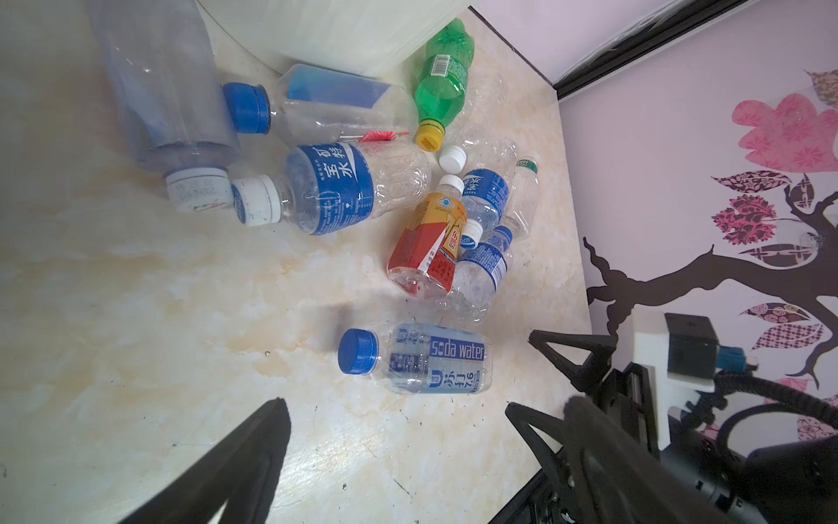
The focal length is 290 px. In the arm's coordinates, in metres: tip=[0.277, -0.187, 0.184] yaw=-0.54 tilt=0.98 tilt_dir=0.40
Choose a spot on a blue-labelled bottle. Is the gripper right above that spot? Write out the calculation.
Blue-labelled bottle: pixel (429, 359)
Going straight down, the gripper lands at: (268, 372)
Error right in the picture ≈ 0.113 m
Error up in the picture ≈ 0.007 m
Picture right, in the arm's axes = (cos(yaw), sin(yaw)) = (cos(-0.54), sin(-0.54)) = (0.858, -0.514)
Picture up, in the arm's axes = (-sin(yaw), cos(yaw)) = (0.514, 0.858)
Move = error right × picture right + error up × picture up = 0.113 × (0.858, -0.514) + 0.007 × (0.514, 0.858) = (0.101, -0.052) m
Target = tip + move = (0.277, -0.187) + (0.101, -0.052) = (0.378, -0.239) m
Distance to move = √(0.101² + (-0.052)²) = 0.114 m
Lined up (within 0.02 m)? 0.114 ≥ 0.02, so no
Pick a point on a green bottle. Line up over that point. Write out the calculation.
Green bottle: pixel (449, 49)
Going straight down, the gripper lands at: (268, 372)
Error right in the picture ≈ 0.136 m
Error up in the picture ≈ 0.327 m
Picture right, in the arm's axes = (cos(yaw), sin(yaw)) = (cos(-0.54), sin(-0.54)) = (0.858, -0.514)
Picture up, in the arm's axes = (-sin(yaw), cos(yaw)) = (0.514, 0.858)
Move = error right × picture right + error up × picture up = 0.136 × (0.858, -0.514) + 0.327 × (0.514, 0.858) = (0.285, 0.211) m
Target = tip + move = (0.277, -0.187) + (0.285, 0.211) = (0.562, 0.024) m
Distance to move = √(0.285² + 0.211²) = 0.355 m
Lined up to begin with (within 0.02 m)? 0.355 ≥ 0.02, so no
